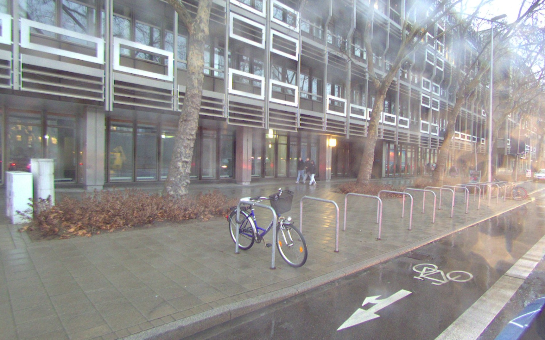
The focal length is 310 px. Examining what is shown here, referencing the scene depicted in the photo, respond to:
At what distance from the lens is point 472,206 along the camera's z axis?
11884 mm

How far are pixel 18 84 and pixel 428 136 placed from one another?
31511 mm

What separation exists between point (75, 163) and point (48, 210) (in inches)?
360

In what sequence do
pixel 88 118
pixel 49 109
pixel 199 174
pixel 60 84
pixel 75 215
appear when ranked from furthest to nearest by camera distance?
pixel 199 174
pixel 49 109
pixel 88 118
pixel 60 84
pixel 75 215

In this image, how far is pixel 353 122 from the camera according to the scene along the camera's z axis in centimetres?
2353

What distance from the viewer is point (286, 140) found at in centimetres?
2349

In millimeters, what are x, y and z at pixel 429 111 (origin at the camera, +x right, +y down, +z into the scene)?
(16914, -6095, 34081)

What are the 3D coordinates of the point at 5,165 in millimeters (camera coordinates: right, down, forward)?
(-10396, -186, 12065)

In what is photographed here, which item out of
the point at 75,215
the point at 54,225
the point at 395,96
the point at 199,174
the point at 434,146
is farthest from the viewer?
the point at 434,146

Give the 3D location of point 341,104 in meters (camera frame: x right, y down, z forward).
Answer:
(5.69, -5.25, 25.99)

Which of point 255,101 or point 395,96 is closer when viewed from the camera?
point 255,101

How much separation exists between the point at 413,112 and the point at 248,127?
70.5ft

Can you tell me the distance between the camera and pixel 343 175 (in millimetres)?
28449

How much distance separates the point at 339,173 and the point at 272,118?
47.2ft

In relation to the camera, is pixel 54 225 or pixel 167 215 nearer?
pixel 54 225

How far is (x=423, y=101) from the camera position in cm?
2989

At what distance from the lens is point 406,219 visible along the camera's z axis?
867cm

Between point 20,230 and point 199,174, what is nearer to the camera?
point 20,230

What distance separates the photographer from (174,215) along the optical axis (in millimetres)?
6965

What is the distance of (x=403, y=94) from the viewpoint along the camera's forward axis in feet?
95.9

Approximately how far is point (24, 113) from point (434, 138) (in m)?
32.7

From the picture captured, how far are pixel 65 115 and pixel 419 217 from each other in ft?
47.2

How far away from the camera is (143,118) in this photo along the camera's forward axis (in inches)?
613
